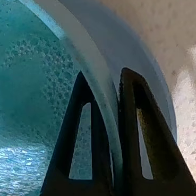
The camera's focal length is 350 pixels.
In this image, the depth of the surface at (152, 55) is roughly 9 inches.
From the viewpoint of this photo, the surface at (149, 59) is 9 inches away.
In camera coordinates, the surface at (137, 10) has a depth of 9 inches.
